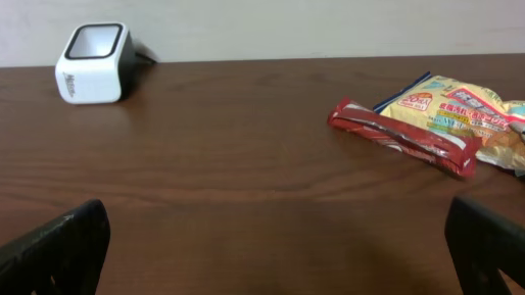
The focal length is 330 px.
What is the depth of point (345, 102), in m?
0.42
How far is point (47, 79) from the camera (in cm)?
54.4
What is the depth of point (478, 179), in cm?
33.0
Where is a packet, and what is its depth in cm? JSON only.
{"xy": [446, 151], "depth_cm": 33.1}
